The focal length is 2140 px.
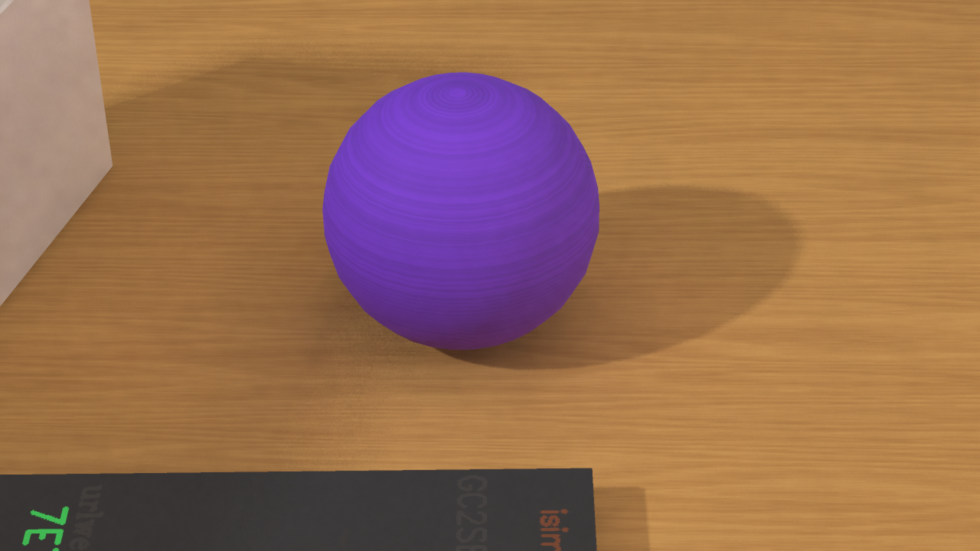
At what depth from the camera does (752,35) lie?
650mm

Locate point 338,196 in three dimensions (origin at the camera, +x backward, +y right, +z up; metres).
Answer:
(-0.499, -0.035, 0.019)

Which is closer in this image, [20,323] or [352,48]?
[20,323]

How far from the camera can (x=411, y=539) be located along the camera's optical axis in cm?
45.5

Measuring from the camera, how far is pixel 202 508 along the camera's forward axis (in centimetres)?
46.4

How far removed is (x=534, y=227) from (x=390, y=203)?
33mm

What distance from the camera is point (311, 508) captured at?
464mm

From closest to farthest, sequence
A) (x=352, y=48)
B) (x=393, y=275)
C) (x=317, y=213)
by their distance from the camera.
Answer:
(x=393, y=275)
(x=317, y=213)
(x=352, y=48)

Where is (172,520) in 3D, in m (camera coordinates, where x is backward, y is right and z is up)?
(-0.461, -0.068, -0.053)

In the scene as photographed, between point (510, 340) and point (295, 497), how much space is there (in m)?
0.074

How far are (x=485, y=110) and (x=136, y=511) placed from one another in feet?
0.394

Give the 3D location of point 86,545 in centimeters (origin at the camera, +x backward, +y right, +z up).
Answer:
(-45.5, -8.6, -5.7)

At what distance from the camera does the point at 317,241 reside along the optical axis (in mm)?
565

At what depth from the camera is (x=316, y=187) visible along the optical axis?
0.586 m

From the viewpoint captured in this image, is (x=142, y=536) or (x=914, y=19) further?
(x=914, y=19)

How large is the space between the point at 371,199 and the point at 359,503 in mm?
72

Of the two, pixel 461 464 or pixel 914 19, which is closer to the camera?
pixel 461 464

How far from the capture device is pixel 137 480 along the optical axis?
0.472 meters

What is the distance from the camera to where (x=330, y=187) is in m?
0.504

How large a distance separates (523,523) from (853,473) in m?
0.081

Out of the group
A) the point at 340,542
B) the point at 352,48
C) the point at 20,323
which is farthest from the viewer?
the point at 352,48

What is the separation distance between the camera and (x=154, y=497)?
46.7 centimetres

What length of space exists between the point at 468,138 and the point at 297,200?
0.350 feet
